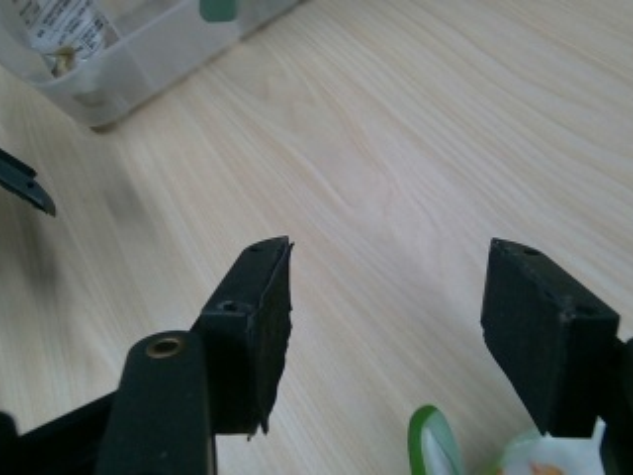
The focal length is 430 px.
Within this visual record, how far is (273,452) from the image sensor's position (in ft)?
0.625

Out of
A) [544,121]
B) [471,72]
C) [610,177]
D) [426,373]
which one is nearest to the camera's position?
[426,373]

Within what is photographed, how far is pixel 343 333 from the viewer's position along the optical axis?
208 millimetres

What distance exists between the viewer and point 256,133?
0.289m

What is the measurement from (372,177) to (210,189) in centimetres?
10.3

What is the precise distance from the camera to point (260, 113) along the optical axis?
29.8 cm

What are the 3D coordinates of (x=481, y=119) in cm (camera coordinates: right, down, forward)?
(9.9, -7.0, 24.9)

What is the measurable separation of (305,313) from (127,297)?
10.6 cm

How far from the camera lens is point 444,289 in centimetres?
20.6

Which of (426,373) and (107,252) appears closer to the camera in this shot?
(426,373)

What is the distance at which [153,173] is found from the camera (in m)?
0.294

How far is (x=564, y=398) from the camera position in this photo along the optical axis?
6.9cm

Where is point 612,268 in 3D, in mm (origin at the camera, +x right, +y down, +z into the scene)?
(138, 14, 190)

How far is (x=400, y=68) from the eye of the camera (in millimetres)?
286

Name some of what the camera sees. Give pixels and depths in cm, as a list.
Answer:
- bag (442, 444): 14.4 cm

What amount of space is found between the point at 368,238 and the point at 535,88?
0.458ft

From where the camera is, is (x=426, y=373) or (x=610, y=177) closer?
(x=426, y=373)

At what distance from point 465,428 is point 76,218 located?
264 mm
